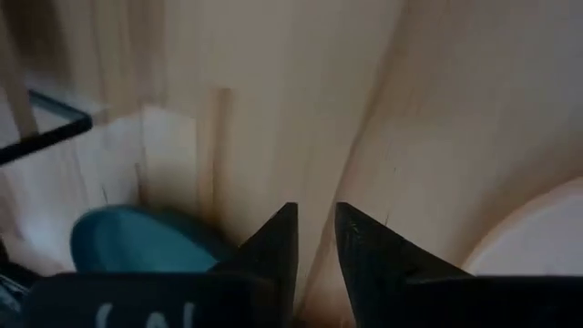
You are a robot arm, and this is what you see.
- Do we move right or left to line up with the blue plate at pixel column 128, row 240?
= left
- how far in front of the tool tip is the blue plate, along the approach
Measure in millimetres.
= 120
